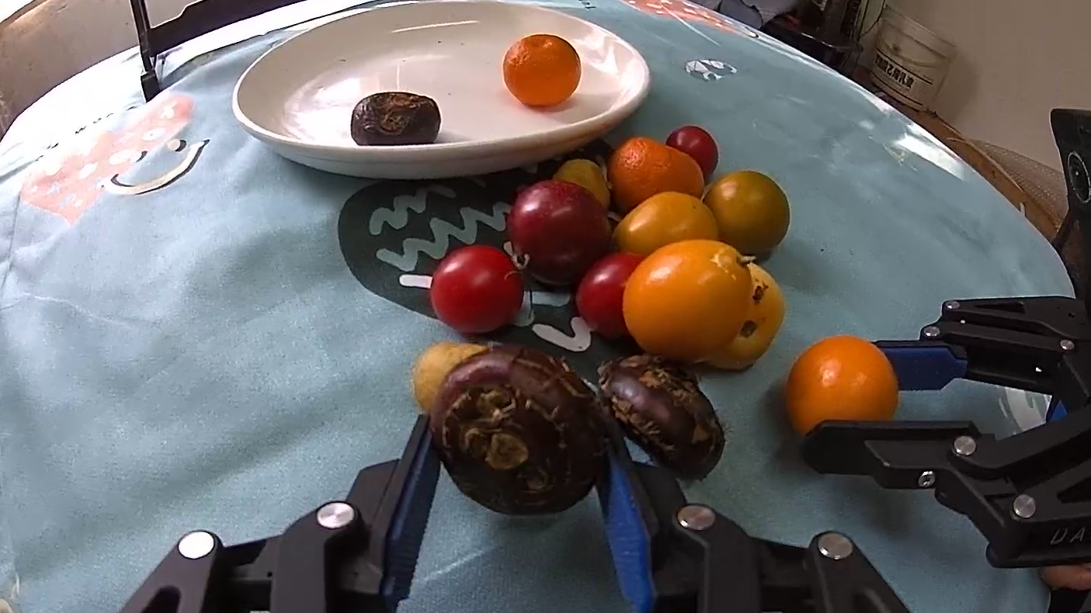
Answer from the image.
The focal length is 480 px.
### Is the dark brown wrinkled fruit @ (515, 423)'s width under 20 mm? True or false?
false

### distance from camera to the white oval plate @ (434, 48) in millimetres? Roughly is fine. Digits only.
331

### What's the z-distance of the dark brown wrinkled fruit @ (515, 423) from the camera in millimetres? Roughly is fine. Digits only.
99

